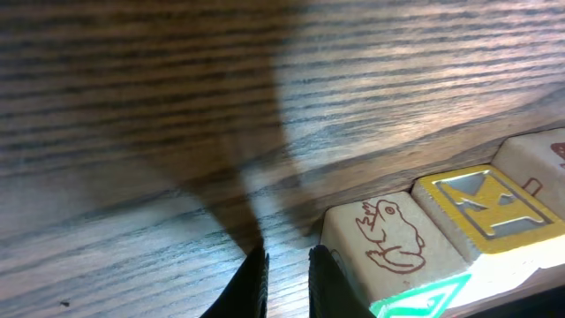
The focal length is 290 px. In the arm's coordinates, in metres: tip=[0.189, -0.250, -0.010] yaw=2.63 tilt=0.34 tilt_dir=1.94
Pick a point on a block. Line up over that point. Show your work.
Block: pixel (495, 222)
Spot straight below the gripper: (277, 251)
Gap right in the picture ≈ 0.057 m
Gap up in the picture ≈ 0.024 m
Picture right, in the arm's axes = (cos(yaw), sin(yaw)) = (cos(2.63), sin(2.63)) = (-0.872, 0.490)
Picture up, in the arm's axes = (-sin(yaw), cos(yaw)) = (-0.490, -0.872)
Move = gap right × picture right + gap up × picture up = 0.057 × (-0.872, 0.490) + 0.024 × (-0.490, -0.872) = (-0.061, 0.007) m
New position = tip + move = (0.189, -0.250) + (-0.061, 0.007) = (0.128, -0.243) m
Distance to move = √((-0.061)² + 0.007²) = 0.061 m
Already lined up (within 0.02 m)? 0.061 ≥ 0.02, so no
